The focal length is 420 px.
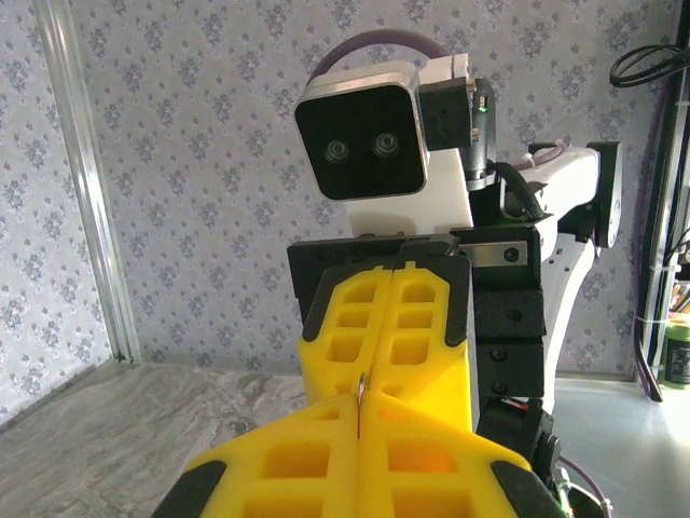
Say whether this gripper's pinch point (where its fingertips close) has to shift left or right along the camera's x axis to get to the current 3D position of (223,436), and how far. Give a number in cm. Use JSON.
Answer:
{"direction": "left", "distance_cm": 19.1}

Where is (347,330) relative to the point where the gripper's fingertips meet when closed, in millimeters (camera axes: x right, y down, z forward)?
(-2, -14, 34)

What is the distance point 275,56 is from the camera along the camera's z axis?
0.717m

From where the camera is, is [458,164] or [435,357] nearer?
[435,357]

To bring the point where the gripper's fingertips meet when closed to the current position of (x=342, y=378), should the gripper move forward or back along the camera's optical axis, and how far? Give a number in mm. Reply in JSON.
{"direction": "forward", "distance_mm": 20}

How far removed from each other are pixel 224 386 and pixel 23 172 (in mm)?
516

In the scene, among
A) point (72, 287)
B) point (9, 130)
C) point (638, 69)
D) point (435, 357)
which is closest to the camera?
point (435, 357)

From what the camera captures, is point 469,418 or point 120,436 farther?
point 120,436

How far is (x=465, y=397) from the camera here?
111mm

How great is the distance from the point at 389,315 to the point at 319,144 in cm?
6.8

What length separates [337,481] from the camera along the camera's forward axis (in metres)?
0.059

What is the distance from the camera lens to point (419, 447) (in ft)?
0.231

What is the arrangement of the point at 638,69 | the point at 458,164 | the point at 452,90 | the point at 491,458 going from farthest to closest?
the point at 638,69 > the point at 458,164 > the point at 452,90 > the point at 491,458

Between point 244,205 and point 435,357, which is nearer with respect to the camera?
point 435,357

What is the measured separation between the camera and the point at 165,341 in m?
0.932

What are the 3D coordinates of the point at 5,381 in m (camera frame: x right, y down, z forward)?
(-0.576, 0.203, 0.700)

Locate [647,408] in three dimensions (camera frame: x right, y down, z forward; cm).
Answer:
(45.8, 22.9, 64.5)

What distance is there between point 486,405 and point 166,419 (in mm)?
511

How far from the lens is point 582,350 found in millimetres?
733

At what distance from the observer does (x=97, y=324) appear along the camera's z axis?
2.913 ft

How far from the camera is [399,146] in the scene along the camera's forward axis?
5.80 inches

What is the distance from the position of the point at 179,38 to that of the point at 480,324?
0.793 m

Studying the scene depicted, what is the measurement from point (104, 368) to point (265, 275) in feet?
1.247

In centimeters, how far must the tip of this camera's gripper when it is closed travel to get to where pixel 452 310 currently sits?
4.7

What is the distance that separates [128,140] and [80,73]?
0.149 m

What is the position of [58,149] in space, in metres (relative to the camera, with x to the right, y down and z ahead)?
(-0.554, -0.210, 0.796)

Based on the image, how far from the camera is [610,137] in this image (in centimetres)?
64.2
